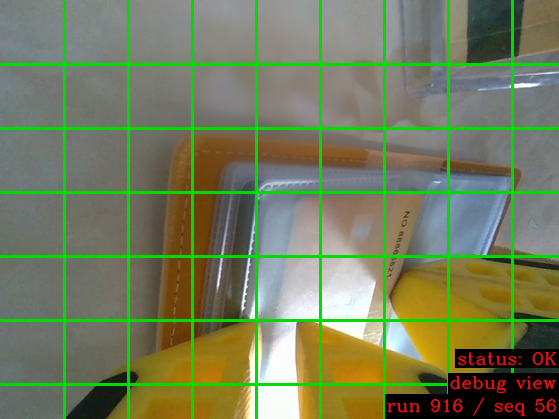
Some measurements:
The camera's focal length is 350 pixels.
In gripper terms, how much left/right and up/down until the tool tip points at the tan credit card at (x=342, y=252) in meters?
Right 0.019 m / up 0.017 m.
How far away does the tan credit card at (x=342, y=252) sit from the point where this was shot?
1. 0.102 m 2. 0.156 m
1. 0.102 m
